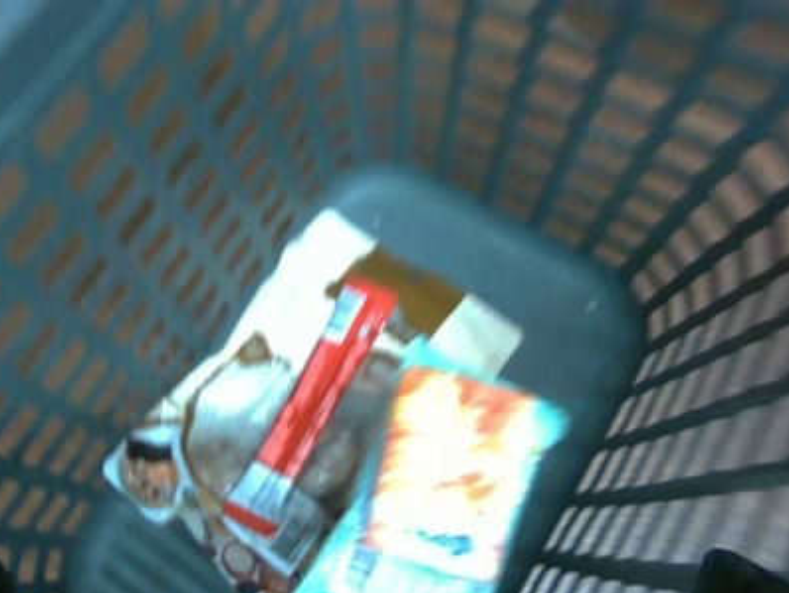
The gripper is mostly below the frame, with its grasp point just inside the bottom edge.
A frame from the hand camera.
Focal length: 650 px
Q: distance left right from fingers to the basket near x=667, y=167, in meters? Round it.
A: Close to 0.16 meters right.
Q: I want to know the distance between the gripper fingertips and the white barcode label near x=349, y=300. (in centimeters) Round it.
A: The white barcode label near x=349, y=300 is 30 centimeters away.
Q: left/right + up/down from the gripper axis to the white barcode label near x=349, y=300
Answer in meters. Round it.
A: It's 0.01 meters right and 0.07 meters down.
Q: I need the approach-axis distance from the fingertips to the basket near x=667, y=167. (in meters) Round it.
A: Around 0.25 meters forward.
